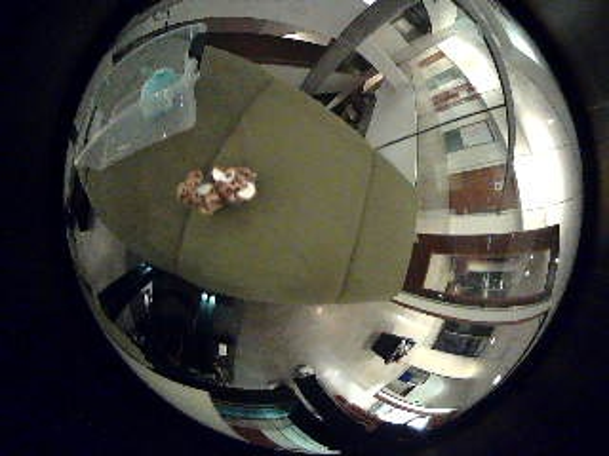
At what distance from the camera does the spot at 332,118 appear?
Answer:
It's roughly 0.550 metres from the lens.
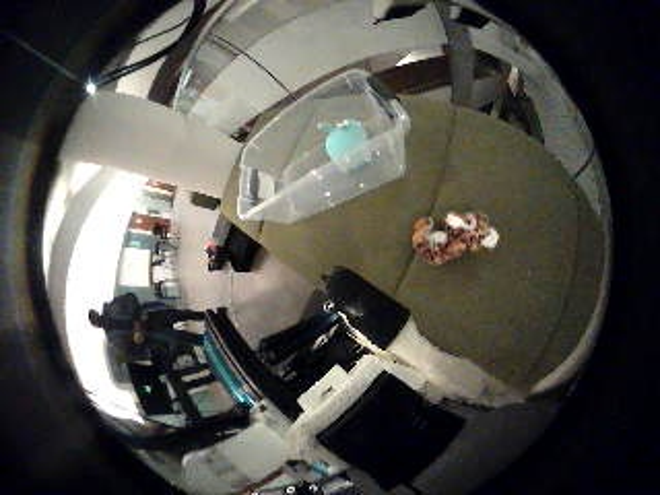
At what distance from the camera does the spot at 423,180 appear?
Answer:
It's roughly 0.342 metres from the lens.
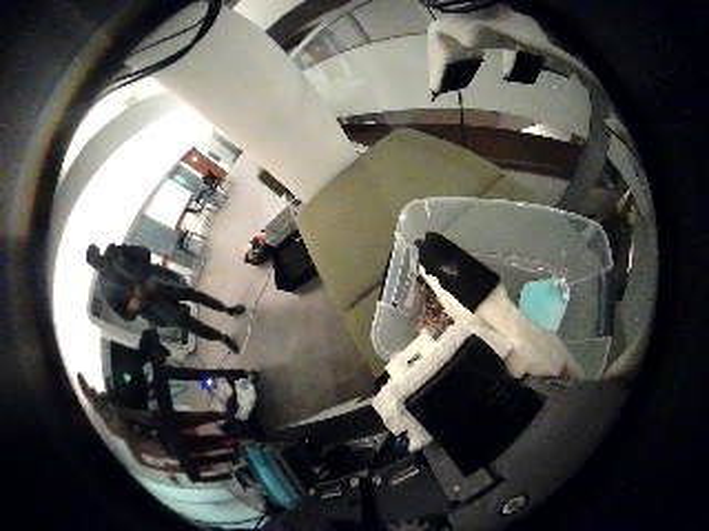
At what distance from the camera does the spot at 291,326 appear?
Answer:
It's roughly 1.186 metres from the lens.
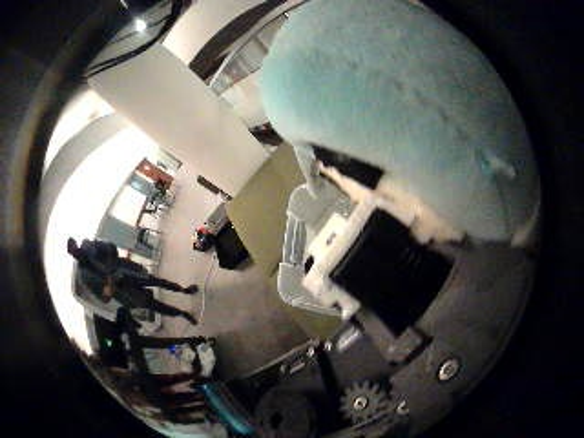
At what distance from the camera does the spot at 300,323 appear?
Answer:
It's roughly 0.394 metres from the lens.
